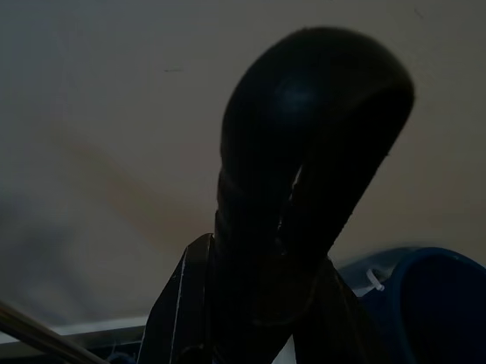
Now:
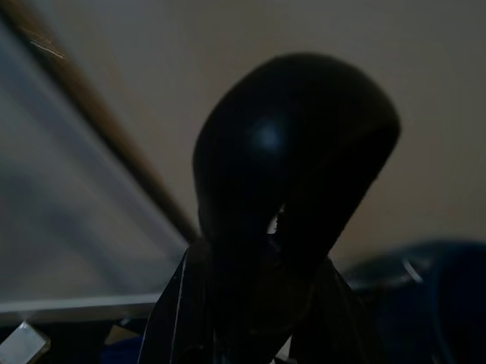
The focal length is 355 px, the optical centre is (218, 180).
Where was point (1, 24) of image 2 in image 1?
out of view
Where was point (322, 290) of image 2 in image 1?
on the gripper
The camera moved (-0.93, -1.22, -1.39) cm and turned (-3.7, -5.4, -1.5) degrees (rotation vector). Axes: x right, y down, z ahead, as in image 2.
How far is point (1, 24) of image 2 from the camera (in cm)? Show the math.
Same point in image 1: out of view, so can't triangulate
Estimated depth ≈ 21.0 cm
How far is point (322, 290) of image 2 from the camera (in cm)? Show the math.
Same point in image 1: it moves with the camera, so can't triangulate
Estimated depth ≈ 7.2 cm
